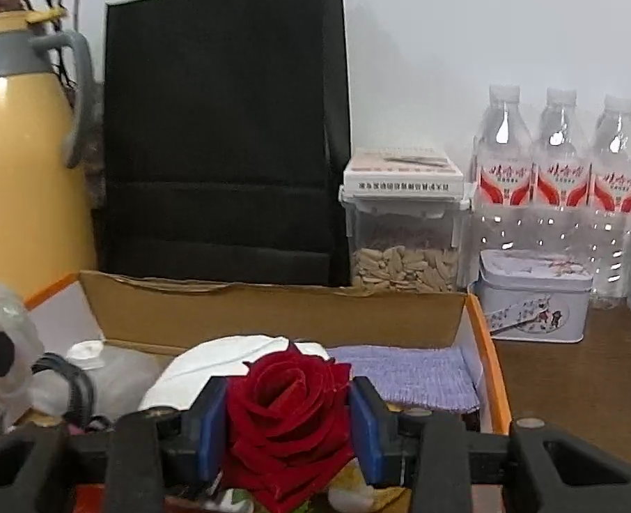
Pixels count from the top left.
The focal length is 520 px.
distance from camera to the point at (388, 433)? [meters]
It's 0.098 meters away.
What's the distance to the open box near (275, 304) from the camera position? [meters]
Approximately 0.385 meters.
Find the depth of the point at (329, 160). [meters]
Approximately 0.457 meters.
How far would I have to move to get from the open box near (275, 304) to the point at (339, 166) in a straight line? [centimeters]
The distance is about 15.9 centimeters.
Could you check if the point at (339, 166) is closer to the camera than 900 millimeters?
Yep
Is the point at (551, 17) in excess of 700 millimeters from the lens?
Nope
